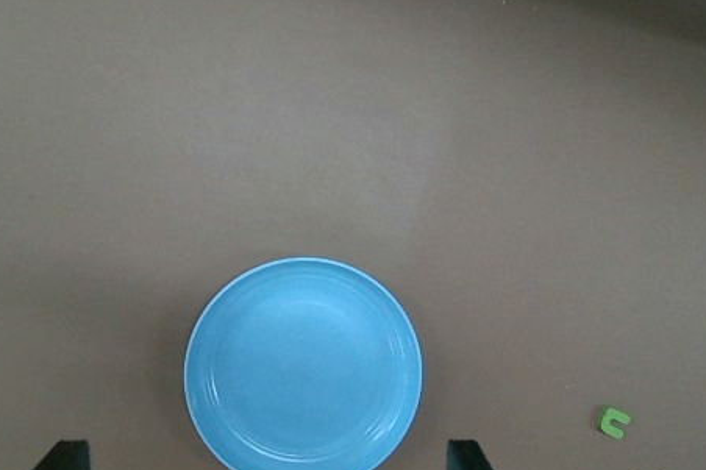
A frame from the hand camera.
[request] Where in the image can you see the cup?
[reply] no cup in view
